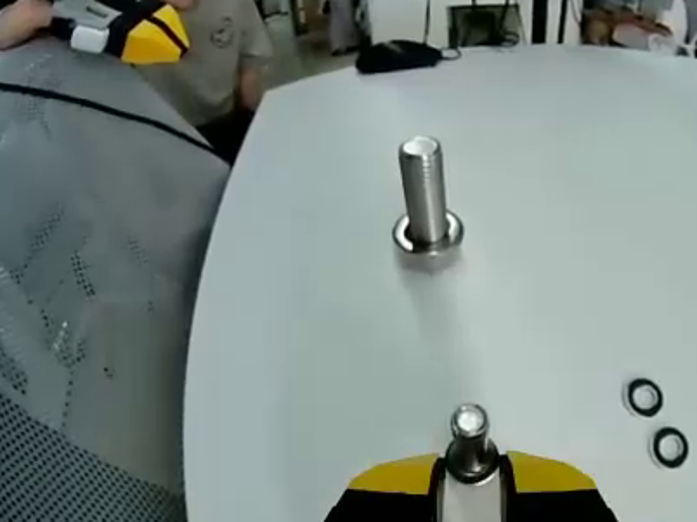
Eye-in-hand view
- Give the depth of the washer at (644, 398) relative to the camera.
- Around 0.112 metres
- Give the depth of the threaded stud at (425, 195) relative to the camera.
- Around 0.165 metres
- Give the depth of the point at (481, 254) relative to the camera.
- Around 0.192 metres
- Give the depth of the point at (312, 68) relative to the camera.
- Around 2.964 metres
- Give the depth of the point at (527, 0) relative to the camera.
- Around 1.487 metres
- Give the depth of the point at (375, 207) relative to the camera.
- Around 0.243 metres
